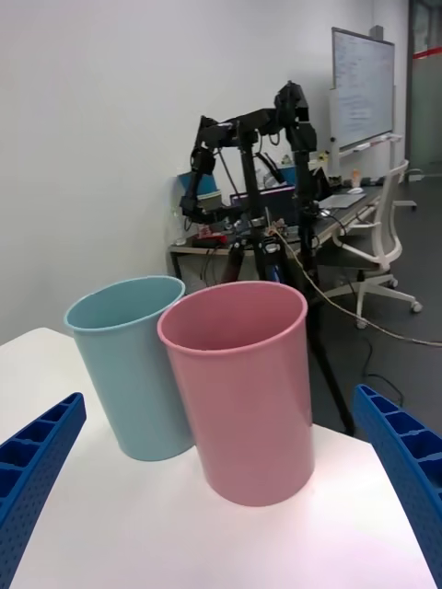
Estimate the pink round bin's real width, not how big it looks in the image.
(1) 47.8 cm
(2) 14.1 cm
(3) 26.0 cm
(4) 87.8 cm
(2) 14.1 cm
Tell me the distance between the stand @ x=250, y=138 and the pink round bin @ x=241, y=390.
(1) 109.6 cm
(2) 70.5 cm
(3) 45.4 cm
(2) 70.5 cm
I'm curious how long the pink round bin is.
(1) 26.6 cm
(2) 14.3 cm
(1) 26.6 cm
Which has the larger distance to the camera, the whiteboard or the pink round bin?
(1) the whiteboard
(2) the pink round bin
(1) the whiteboard
